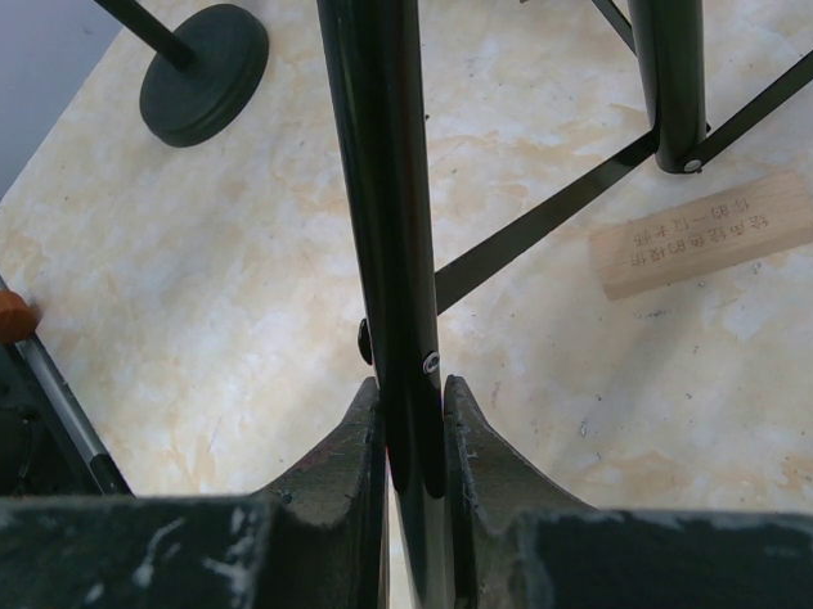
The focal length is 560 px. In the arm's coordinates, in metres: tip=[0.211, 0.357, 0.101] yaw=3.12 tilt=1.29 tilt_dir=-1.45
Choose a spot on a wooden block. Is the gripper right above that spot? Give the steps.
Wooden block: at (753, 219)
Where the gripper would land: (522, 438)
Error right in the picture ~ 0.095 m
Error up in the picture ~ 0.068 m
Picture right, in the arm's axes = (cos(yaw), sin(yaw)) = (cos(3.12), sin(3.12)) = (-1.000, 0.022)
Picture up, in the arm's axes = (-sin(yaw), cos(yaw)) = (-0.022, -1.000)
Move = error right * picture right + error up * picture up = 0.095 * (-1.000, 0.022) + 0.068 * (-0.022, -1.000) = (-0.096, -0.066) m
Goal = tip + move = (0.211, 0.357) + (-0.096, -0.066) = (0.115, 0.291) m
Distance to move = sqrt((-0.096)**2 + (-0.066)**2) = 0.116 m
Lined up (within 0.02 m)? 0.116 >= 0.02, so no
